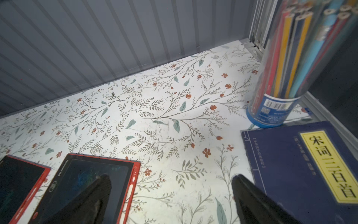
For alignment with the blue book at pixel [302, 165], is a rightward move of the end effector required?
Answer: yep
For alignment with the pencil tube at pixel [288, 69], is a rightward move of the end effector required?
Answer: yep
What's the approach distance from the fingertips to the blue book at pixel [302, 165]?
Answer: About 7.6 centimetres.
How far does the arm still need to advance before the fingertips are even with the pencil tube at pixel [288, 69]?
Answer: 9.9 centimetres forward.
